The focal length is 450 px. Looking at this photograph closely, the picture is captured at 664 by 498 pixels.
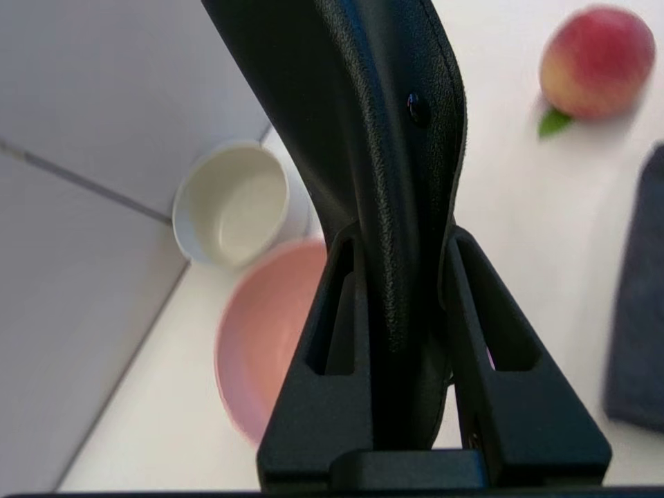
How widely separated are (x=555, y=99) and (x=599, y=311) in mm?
163

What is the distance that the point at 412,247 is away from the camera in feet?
0.318

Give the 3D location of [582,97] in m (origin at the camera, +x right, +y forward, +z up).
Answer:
(0.179, 0.305, 0.109)

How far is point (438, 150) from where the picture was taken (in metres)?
0.100

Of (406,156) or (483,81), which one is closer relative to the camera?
(406,156)

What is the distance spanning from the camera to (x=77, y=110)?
314mm

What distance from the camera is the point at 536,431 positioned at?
62 millimetres

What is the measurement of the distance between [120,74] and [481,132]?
0.280 metres

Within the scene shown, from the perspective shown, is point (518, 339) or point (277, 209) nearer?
point (518, 339)

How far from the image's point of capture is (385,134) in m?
0.092

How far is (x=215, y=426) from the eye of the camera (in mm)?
398

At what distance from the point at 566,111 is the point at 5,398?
0.486 meters

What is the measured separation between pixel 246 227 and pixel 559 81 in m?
0.298

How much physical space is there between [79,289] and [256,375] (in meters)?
0.160

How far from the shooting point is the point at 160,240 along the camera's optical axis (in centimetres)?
41.8

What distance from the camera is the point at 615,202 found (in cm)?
31.5

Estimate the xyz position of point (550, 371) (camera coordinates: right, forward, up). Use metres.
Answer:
(0.037, 0.072, -0.021)

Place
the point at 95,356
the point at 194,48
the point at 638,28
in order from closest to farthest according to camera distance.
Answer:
the point at 638,28, the point at 194,48, the point at 95,356

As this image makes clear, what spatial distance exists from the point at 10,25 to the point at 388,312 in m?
0.291

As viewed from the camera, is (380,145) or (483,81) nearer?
(380,145)

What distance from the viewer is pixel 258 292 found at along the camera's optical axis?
0.349 metres

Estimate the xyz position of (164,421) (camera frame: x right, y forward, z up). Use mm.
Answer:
(-152, 420, -158)

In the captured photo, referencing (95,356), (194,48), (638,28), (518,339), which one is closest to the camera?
(518,339)
